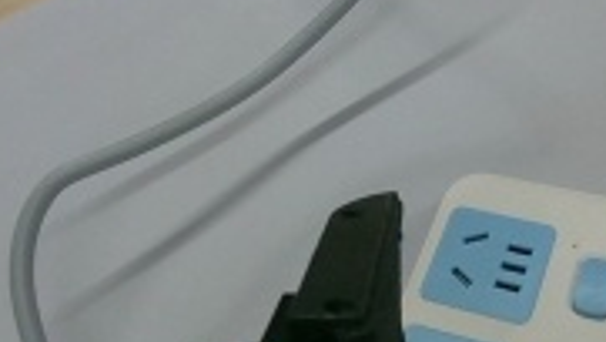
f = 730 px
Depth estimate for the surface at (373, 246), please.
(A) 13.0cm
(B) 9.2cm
(B) 9.2cm
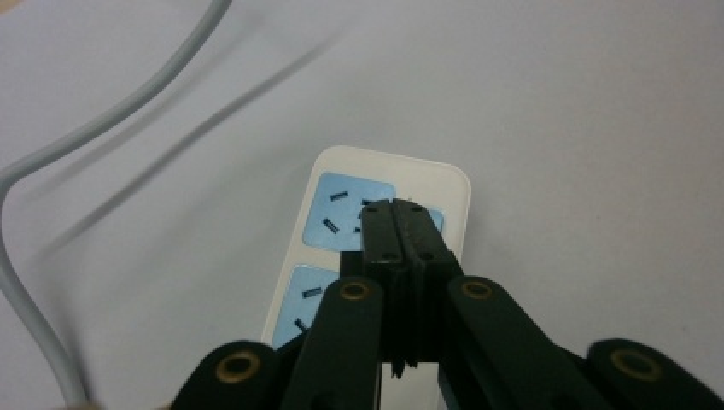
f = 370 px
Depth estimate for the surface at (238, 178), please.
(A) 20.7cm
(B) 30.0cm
(A) 20.7cm
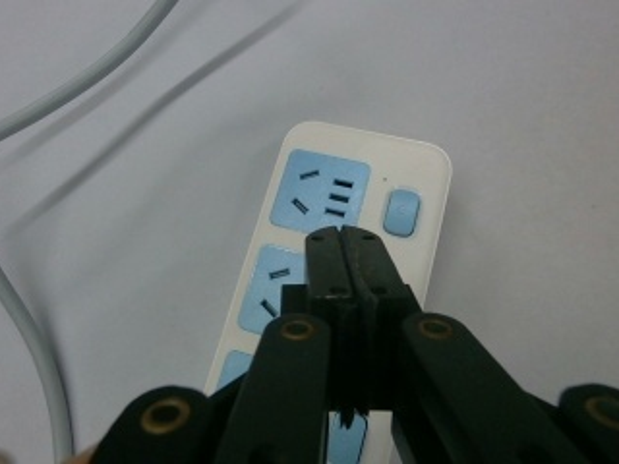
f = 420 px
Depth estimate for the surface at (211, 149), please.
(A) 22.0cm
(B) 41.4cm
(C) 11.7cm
(A) 22.0cm
